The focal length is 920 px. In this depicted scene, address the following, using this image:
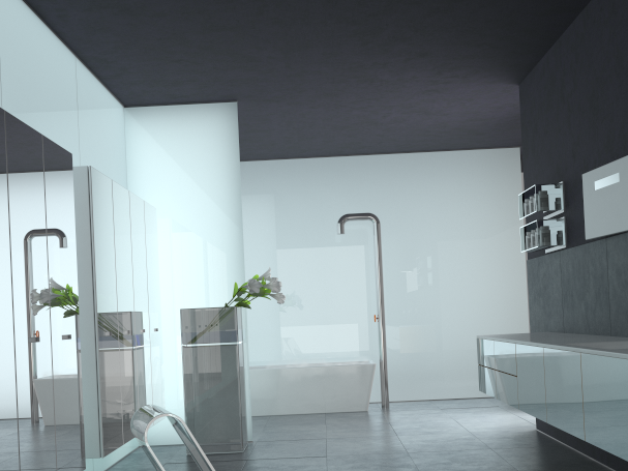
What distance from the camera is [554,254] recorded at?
890 cm

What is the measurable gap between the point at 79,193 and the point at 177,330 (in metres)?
3.41

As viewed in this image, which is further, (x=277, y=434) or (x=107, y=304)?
(x=277, y=434)

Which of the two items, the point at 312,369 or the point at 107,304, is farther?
the point at 312,369

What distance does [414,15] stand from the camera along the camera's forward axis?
25.3 ft

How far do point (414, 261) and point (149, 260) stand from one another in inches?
227

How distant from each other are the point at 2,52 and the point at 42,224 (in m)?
1.43

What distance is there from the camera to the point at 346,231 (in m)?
14.0

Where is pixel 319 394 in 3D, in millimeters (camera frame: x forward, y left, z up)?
(12635, -72, -2215)

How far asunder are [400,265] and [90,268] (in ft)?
25.1

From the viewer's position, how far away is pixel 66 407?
19.4 feet

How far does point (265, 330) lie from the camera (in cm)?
1390

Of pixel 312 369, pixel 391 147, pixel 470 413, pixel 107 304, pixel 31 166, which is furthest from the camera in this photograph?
pixel 391 147

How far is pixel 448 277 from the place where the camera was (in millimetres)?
13939

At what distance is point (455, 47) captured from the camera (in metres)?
8.69

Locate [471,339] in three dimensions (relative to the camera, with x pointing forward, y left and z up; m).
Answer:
(13.86, -2.38, -1.57)

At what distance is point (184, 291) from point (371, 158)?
4938mm

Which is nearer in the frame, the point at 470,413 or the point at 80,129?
the point at 80,129

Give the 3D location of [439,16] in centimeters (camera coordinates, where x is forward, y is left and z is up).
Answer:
(777, -104, 181)

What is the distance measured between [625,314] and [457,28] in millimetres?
2902

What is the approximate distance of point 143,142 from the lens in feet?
33.7

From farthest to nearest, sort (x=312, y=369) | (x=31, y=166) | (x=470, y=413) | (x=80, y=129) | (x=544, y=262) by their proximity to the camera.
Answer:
(x=312, y=369) → (x=470, y=413) → (x=544, y=262) → (x=80, y=129) → (x=31, y=166)

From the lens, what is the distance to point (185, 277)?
1014cm
